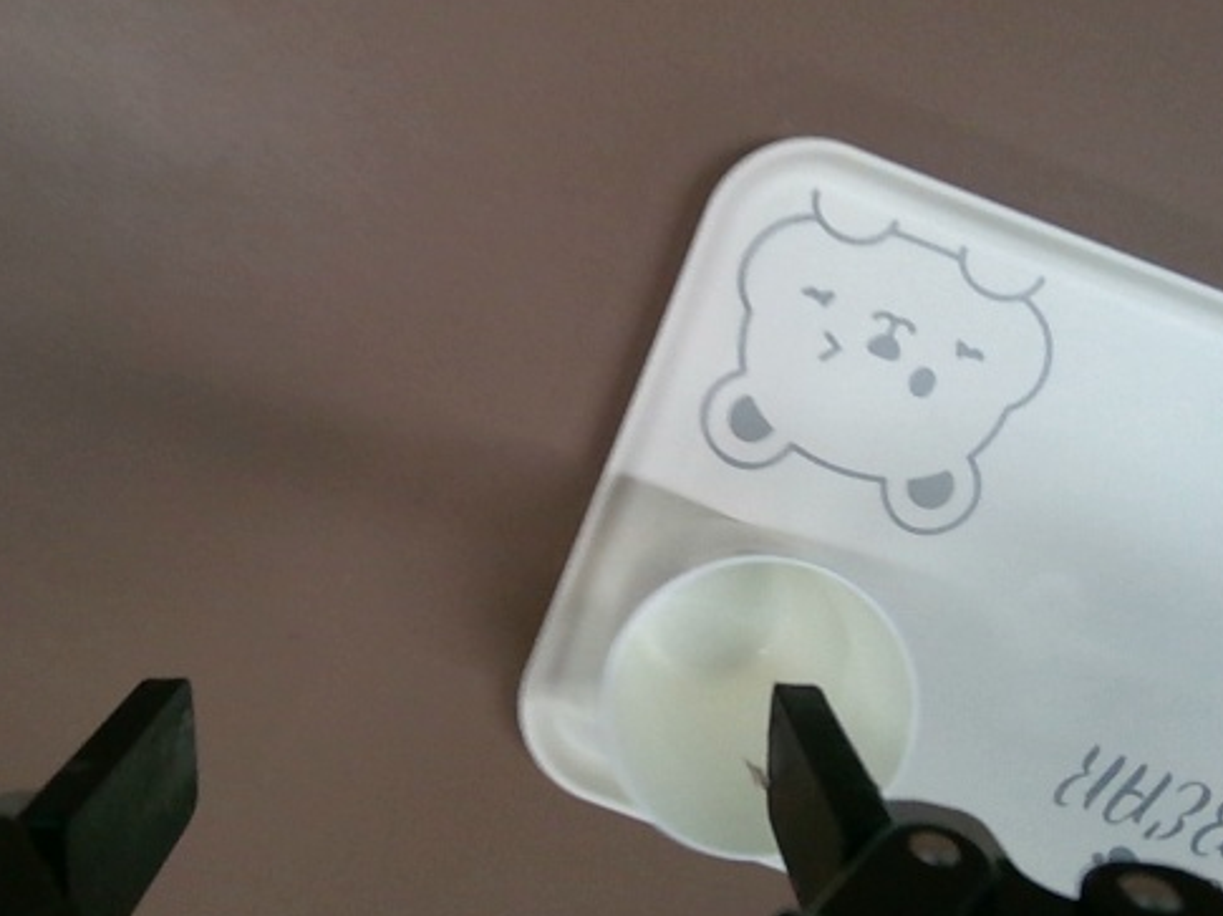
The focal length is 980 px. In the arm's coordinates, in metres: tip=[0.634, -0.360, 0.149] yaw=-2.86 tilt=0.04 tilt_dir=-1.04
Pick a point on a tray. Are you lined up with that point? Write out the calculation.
Tray: at (1065, 455)
Going straight down, the gripper lands at: (516, 533)
Offset right in the picture ≈ 0.176 m
Offset up in the picture ≈ 0.022 m
Picture right, in the arm's axes = (cos(yaw), sin(yaw)) = (cos(-2.86), sin(-2.86)) = (-0.961, -0.278)
Picture up, in the arm's axes = (-sin(yaw), cos(yaw)) = (0.278, -0.961)
Move = offset right × picture right + offset up × picture up = 0.176 × (-0.961, -0.278) + 0.022 × (0.278, -0.961) = (-0.163, -0.070) m
New position = tip + move = (0.634, -0.360) + (-0.163, -0.070) = (0.471, -0.430) m
Distance to move = √((-0.163)² + (-0.070)²) = 0.177 m
Lined up (within 0.02 m)? 0.177 ≥ 0.02, so no
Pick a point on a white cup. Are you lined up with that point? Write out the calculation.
White cup: at (740, 627)
Going straight down, the gripper lands at: (516, 533)
Offset right in the picture ≈ 0.072 m
Offset up in the picture ≈ -0.032 m
Picture right, in the arm's axes = (cos(yaw), sin(yaw)) = (cos(-2.86), sin(-2.86)) = (-0.961, -0.278)
Picture up, in the arm's axes = (-sin(yaw), cos(yaw)) = (0.278, -0.961)
Move = offset right × picture right + offset up × picture up = 0.072 × (-0.961, -0.278) + (-0.032) × (0.278, -0.961) = (-0.078, 0.011) m
New position = tip + move = (0.634, -0.360) + (-0.078, 0.011) = (0.556, -0.349) m
Distance to move = √((-0.078)² + 0.011²) = 0.079 m
Lined up (within 0.02 m)? 0.079 ≥ 0.02, so no
